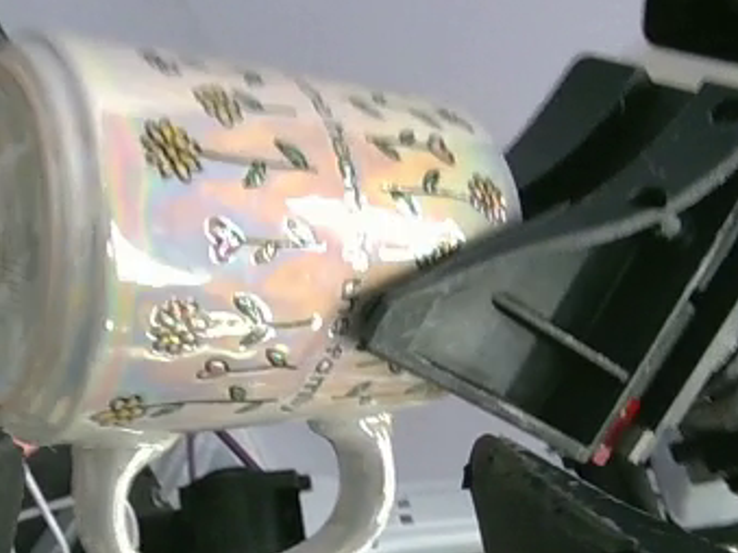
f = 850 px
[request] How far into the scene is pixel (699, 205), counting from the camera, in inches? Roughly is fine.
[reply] 9
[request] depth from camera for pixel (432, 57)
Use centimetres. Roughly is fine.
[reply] 71
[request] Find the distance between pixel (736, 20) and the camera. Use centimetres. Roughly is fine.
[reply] 25
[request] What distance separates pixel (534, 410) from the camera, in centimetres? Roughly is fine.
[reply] 22
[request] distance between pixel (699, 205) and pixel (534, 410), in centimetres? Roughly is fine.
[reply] 7
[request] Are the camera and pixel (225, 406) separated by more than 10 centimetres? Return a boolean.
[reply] True
